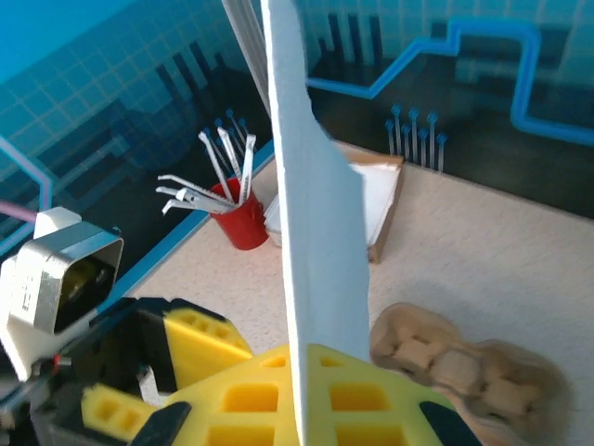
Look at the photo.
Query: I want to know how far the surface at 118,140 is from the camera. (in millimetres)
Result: Approx. 694 millimetres
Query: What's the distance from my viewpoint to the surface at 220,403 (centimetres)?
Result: Approx. 6.6 centimetres
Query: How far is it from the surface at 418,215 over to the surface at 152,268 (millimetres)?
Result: Approx. 568 millimetres
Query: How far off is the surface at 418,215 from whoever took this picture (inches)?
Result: Approx. 26.4 inches
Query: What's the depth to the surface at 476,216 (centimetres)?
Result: Approx. 63.2 centimetres
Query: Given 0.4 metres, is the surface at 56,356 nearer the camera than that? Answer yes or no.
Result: Yes
